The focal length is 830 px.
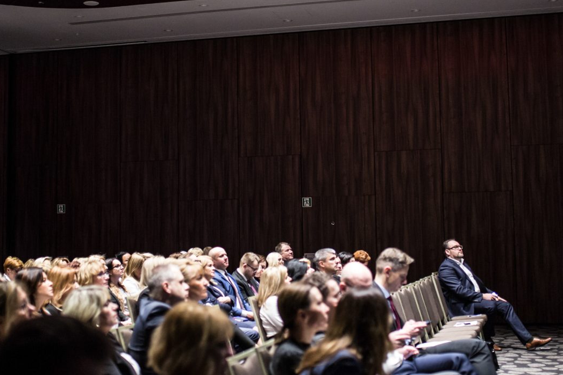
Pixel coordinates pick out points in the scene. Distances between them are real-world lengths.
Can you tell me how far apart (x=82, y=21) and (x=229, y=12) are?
7.49 ft

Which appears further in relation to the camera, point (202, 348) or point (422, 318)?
point (422, 318)

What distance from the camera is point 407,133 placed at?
13101 millimetres

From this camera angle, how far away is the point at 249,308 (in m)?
8.84

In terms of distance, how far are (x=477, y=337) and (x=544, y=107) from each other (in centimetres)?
686

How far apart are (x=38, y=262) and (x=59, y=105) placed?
6.08 meters

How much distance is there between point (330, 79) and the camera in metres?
13.5

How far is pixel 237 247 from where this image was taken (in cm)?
1366

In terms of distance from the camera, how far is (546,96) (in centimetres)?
1258

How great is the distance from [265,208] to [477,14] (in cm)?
453

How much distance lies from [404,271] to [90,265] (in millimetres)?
2310

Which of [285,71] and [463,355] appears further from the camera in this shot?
[285,71]

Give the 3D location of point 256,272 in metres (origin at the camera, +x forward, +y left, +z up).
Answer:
(10.16, 0.30, -1.03)

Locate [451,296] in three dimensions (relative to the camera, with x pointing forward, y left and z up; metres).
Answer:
(9.09, -1.84, -1.18)

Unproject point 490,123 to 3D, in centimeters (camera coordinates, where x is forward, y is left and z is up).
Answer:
(1278, -323, 99)

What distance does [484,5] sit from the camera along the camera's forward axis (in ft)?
39.8

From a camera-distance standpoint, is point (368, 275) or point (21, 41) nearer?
point (368, 275)

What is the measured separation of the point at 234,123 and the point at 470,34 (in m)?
4.09

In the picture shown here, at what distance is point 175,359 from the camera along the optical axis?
2.57 m

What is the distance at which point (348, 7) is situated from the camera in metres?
12.2

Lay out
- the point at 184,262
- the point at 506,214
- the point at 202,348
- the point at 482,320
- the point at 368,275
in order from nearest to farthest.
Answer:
the point at 202,348 < the point at 368,275 < the point at 184,262 < the point at 482,320 < the point at 506,214

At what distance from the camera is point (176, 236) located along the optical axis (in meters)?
14.0

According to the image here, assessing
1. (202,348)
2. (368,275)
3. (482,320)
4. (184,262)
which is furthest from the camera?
(482,320)
